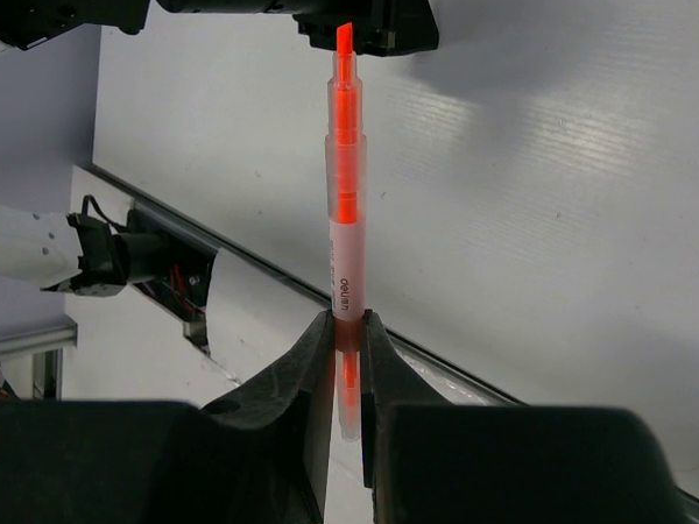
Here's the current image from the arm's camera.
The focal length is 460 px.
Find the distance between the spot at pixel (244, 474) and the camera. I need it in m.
0.046 meters

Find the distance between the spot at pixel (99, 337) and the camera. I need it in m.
0.769 meters

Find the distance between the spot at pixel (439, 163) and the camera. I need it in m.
0.359 meters

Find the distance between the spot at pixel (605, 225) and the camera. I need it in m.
0.288 meters

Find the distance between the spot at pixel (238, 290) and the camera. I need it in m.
0.522 meters

